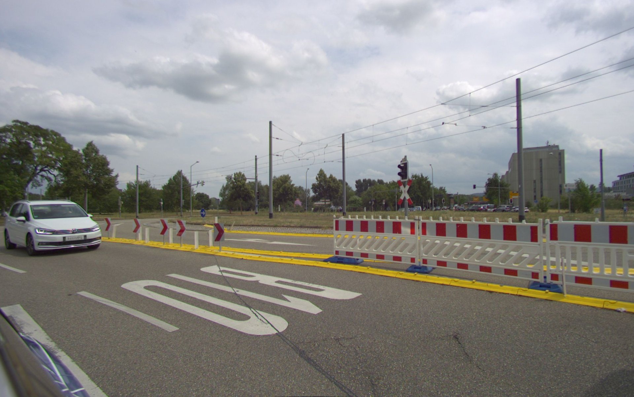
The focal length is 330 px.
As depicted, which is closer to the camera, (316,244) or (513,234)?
(513,234)

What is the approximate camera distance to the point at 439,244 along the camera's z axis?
31.5 feet

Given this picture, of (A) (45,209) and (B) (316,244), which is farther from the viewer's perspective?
(A) (45,209)

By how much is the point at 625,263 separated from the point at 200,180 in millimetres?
57489

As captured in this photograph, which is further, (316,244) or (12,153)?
(12,153)

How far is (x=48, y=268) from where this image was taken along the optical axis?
728cm

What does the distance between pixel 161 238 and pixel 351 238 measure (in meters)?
7.38

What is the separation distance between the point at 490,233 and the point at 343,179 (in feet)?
96.2

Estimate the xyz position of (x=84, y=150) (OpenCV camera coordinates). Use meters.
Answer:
(-33.72, -6.82, 48.84)

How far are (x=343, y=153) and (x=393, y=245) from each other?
26205 mm

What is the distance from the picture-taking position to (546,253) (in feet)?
25.7

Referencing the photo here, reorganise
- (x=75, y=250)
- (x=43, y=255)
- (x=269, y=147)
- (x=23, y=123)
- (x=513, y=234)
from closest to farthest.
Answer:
1. (x=513, y=234)
2. (x=43, y=255)
3. (x=75, y=250)
4. (x=269, y=147)
5. (x=23, y=123)

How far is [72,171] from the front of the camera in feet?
149

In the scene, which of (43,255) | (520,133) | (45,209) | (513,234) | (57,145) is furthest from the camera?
(57,145)

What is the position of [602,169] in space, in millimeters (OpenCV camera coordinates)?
(16238, -1509, 18453)

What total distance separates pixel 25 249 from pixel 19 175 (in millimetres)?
46206

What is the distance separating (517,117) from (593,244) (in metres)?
12.9

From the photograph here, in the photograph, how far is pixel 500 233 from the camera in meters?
5.62

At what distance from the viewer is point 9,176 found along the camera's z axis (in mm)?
45473

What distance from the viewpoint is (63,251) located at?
9770 millimetres

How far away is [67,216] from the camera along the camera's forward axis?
1071cm

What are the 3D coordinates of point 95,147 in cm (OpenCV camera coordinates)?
(-3259, -728, 4967)

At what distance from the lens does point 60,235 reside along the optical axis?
10.1m
